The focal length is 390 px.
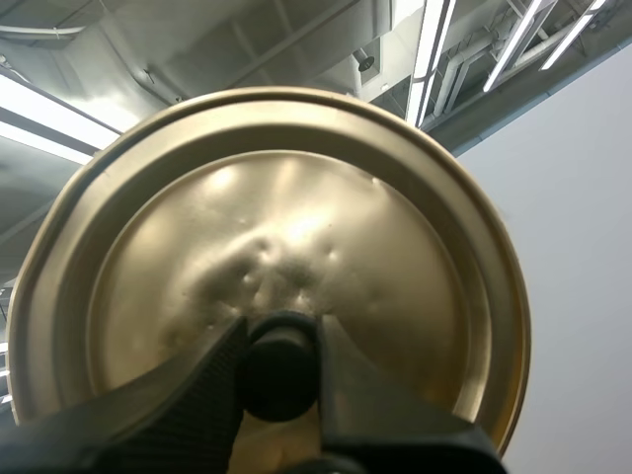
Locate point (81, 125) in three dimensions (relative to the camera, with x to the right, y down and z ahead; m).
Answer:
(-0.286, -0.127, 0.457)

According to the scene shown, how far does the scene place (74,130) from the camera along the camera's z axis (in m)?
0.456

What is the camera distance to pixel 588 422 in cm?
48.3

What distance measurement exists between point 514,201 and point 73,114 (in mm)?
601

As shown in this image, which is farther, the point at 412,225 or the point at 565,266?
the point at 565,266

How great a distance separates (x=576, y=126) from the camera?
56.1 cm

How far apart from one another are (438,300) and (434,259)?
1.5 cm

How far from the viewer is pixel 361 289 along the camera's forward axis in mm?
141

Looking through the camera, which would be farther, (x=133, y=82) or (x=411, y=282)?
(x=133, y=82)

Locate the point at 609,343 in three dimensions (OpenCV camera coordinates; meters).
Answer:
(0.375, 0.145, 0.495)

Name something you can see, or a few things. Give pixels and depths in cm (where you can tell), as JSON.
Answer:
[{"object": "lid", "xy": [297, 218]}, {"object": "knob", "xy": [281, 373], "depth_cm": 10.8}]

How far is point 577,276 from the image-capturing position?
52.5 cm

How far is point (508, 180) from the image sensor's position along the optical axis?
587 mm

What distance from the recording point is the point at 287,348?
0.108m

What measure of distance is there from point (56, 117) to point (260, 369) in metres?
0.465

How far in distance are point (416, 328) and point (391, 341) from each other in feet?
0.033

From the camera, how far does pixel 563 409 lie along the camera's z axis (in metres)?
0.500

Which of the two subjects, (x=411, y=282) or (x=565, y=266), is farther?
(x=565, y=266)
